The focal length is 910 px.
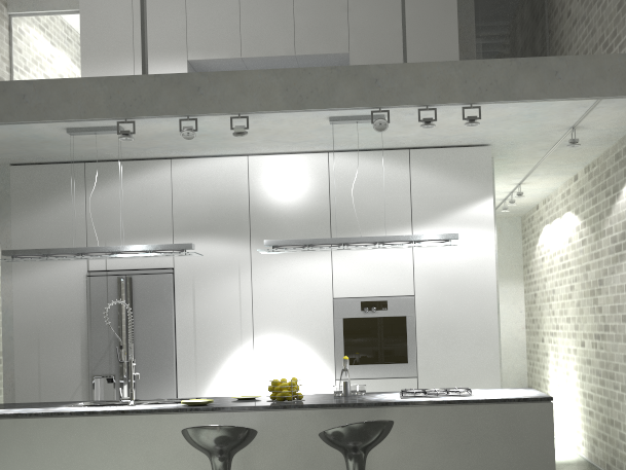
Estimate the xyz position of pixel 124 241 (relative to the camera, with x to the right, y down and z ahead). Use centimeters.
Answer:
(-163, 6, 801)

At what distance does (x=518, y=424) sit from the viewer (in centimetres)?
575

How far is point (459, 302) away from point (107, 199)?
3.19m

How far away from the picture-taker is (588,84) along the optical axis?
6.33 metres

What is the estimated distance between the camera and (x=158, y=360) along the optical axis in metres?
7.85

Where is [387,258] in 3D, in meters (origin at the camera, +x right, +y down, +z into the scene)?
(0.64, 0.20, 7.82)

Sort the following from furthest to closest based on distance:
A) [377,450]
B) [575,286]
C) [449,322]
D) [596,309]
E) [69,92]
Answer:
[575,286], [596,309], [449,322], [69,92], [377,450]

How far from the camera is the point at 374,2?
10226mm

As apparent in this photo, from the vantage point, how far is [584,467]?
8.81 meters

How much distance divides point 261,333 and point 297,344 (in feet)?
1.06

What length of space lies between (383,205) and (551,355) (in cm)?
446

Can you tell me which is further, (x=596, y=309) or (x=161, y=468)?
(x=596, y=309)

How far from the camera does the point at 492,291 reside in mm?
7717

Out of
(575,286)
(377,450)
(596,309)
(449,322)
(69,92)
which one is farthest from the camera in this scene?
(575,286)

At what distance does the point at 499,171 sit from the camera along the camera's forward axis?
9278 millimetres

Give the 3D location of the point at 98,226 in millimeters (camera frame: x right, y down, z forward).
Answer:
(-1869, -67, 8043)

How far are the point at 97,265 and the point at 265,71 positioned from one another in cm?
258

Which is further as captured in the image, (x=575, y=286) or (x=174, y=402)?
(x=575, y=286)

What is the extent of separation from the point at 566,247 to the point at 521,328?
3372 millimetres

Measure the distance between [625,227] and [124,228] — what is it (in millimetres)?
4298

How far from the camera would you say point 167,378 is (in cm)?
783

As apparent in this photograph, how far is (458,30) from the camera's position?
10.9m

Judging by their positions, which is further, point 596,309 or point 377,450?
point 596,309
